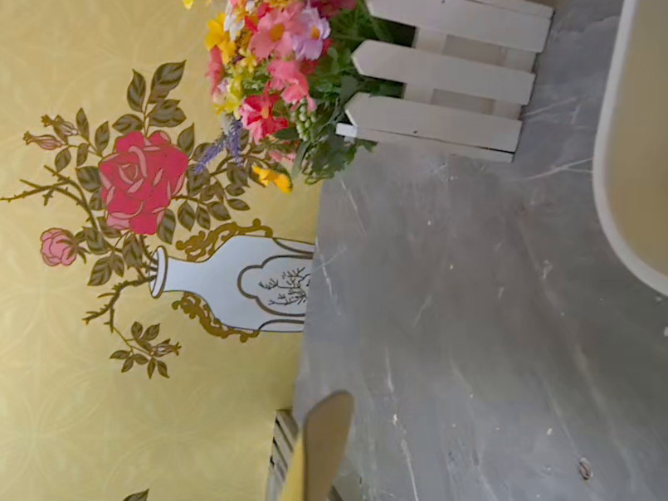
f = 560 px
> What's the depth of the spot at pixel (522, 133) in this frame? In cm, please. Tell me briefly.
About 37.0 cm.
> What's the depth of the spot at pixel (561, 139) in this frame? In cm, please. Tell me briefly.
About 34.1 cm.
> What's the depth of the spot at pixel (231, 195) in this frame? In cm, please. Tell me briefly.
About 73.0 cm.
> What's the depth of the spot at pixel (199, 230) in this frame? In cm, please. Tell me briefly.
About 72.2 cm.
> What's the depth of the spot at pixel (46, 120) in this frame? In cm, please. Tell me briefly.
About 62.8 cm.
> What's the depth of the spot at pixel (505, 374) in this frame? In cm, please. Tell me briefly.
About 35.9 cm.
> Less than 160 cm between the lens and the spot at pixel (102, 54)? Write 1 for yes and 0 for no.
1
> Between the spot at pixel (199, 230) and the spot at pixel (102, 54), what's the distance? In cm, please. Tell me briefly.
About 23.1 cm apart.
